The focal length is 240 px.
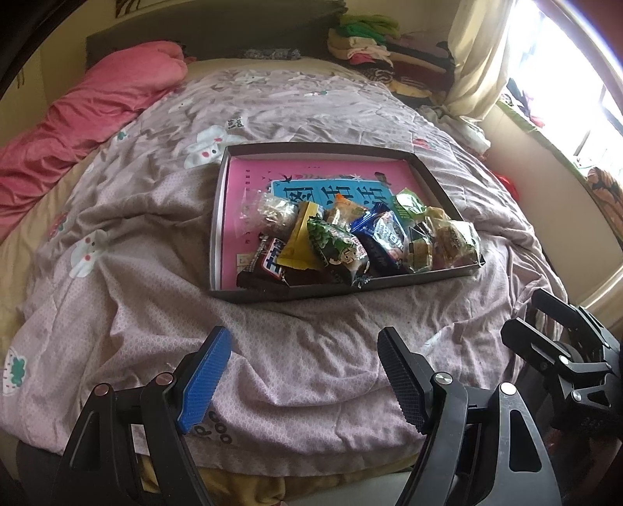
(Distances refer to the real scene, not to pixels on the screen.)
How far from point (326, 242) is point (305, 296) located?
0.165ft

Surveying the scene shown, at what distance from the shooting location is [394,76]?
1.207 meters

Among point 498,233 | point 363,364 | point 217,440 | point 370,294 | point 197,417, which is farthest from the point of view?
point 498,233

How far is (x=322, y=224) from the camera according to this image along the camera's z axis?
187mm

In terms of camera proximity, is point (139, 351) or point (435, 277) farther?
point (435, 277)

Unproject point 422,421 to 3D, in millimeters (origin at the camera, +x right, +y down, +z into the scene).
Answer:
(37, 50, 59)

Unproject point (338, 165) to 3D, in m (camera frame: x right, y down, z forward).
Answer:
(0.049, -0.152, 0.337)

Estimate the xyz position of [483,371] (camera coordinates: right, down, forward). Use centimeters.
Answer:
(19.4, 11.5, 19.1)

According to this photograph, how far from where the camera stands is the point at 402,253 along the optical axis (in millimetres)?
225

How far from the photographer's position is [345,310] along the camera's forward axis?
0.211 metres

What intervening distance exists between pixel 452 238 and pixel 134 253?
35.4 centimetres

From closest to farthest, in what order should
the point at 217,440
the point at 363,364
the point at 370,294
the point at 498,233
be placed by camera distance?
the point at 217,440, the point at 363,364, the point at 370,294, the point at 498,233

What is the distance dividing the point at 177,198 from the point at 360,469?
1.076 feet

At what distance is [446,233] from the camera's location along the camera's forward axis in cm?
23.2

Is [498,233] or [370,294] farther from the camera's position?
[498,233]

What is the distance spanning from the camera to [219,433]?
14.1cm

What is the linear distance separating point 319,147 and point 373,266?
0.206 meters

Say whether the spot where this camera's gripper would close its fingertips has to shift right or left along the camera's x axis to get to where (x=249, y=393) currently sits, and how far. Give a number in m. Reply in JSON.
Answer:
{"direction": "left", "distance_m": 0.041}

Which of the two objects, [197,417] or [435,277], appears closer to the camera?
[197,417]

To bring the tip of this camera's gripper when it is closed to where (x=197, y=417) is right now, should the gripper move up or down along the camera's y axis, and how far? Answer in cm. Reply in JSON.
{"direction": "down", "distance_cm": 1.8}

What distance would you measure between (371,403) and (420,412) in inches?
5.18

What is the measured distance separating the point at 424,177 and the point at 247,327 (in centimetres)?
33.4

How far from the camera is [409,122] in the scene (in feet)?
1.851

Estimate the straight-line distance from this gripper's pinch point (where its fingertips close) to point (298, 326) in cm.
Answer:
7.1

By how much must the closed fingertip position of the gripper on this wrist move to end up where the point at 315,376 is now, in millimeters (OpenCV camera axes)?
(8, 54, 49)

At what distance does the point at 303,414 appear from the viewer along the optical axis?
0.517ft

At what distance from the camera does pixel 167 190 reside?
23.8cm
